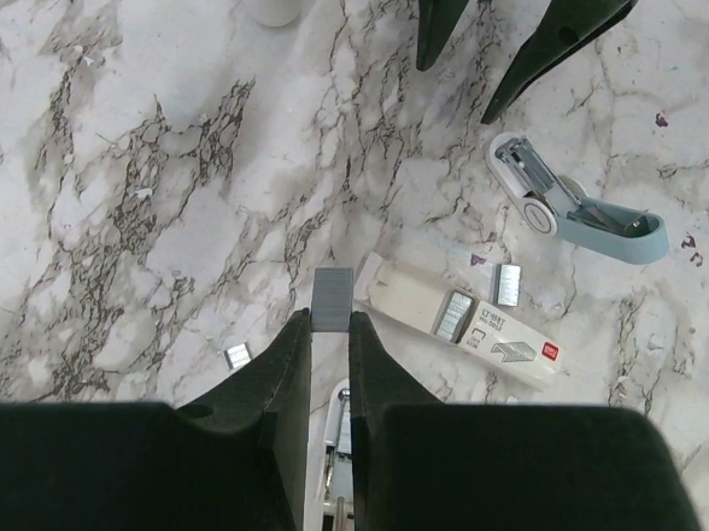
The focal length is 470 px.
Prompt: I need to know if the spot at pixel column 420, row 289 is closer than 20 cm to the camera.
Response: no

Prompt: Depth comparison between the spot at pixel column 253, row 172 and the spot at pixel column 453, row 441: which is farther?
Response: the spot at pixel column 253, row 172

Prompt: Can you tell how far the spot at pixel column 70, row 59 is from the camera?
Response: 27.4 cm

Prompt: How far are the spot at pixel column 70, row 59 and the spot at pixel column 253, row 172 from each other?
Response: 12.7 cm

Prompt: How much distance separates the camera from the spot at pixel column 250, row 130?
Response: 27.8 cm

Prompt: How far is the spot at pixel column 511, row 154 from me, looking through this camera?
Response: 28.2 cm

